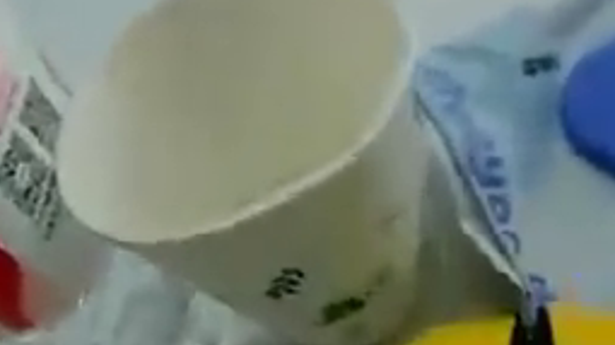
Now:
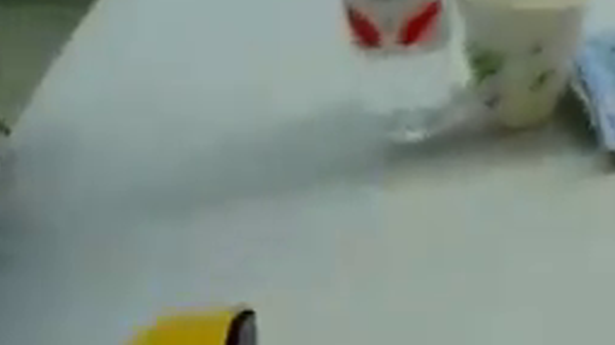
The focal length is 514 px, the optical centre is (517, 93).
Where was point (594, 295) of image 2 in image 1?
out of view
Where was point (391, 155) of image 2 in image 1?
out of view
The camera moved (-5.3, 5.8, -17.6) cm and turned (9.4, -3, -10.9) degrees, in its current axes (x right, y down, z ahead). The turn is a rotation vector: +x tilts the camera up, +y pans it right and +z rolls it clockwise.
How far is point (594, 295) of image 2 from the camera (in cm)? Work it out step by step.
In image 1: out of view, so can't triangulate
Depth: about 21.0 cm
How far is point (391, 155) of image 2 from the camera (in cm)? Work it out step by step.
In image 1: out of view, so can't triangulate
Depth: about 26.9 cm
